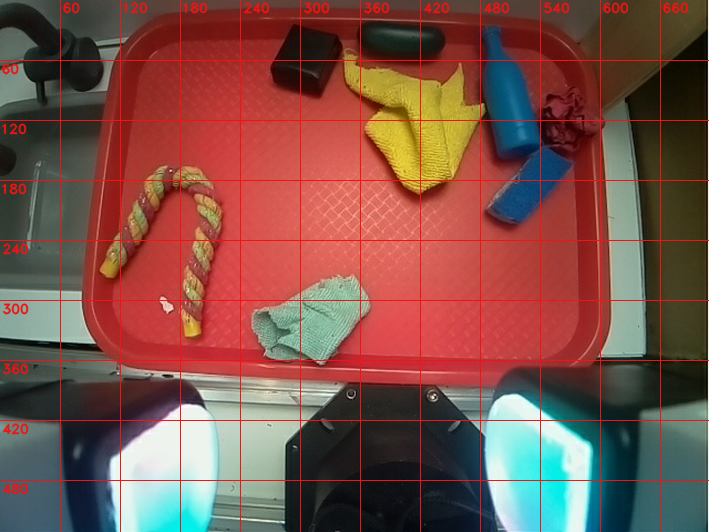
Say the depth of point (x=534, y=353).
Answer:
28.0 centimeters from the camera.
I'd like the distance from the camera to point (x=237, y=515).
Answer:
It's 27.9 centimeters away.
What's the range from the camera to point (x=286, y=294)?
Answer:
The camera is 29.0 centimeters from point (x=286, y=294).
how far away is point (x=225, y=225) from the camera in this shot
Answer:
It's 29.6 centimeters away.
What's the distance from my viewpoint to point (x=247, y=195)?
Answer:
Approximately 29.7 centimeters.
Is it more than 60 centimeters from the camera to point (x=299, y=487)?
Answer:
Nope.
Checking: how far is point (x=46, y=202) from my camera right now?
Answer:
It's 30.8 centimeters away.
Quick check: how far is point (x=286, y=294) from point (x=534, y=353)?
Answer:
Roughly 20.0 centimeters in a straight line.
